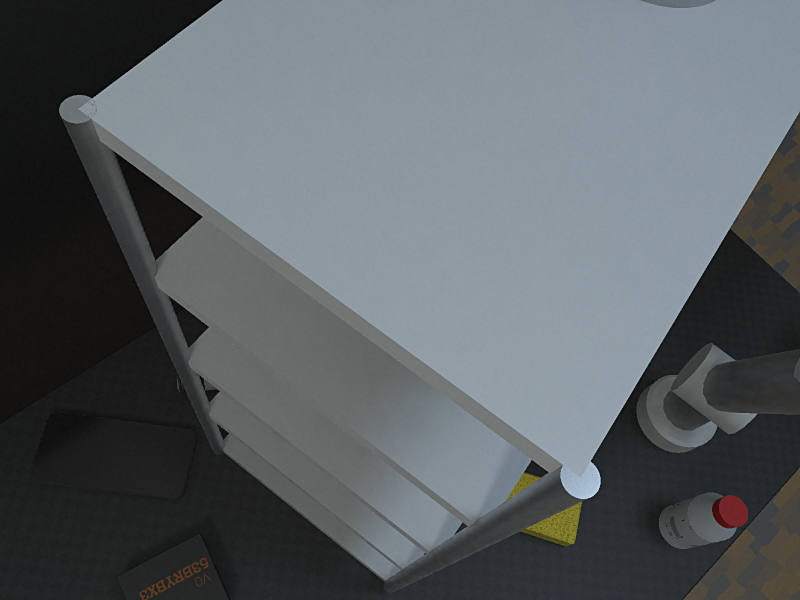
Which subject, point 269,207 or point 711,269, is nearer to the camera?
point 269,207

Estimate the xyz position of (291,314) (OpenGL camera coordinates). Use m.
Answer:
(-0.060, -0.008, -0.394)

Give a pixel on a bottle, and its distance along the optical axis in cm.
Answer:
(702, 520), 71.4 cm

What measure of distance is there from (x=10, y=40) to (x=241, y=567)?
0.52 metres

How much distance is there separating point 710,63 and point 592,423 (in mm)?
191

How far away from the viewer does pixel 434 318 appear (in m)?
0.26

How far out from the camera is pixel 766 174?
1.97 m

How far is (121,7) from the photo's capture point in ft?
1.91

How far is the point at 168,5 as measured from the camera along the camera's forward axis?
2.012ft

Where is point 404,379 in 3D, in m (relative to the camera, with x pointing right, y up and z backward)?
(0.002, -0.043, -0.386)

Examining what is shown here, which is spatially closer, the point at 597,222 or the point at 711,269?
the point at 597,222

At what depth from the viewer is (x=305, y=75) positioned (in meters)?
0.30

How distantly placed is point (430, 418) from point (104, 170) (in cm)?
20.0

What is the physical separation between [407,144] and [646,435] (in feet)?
2.14

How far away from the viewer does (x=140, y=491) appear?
0.73 meters

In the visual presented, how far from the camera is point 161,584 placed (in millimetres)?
676

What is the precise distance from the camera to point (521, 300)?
26.3 cm

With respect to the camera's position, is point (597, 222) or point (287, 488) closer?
point (597, 222)
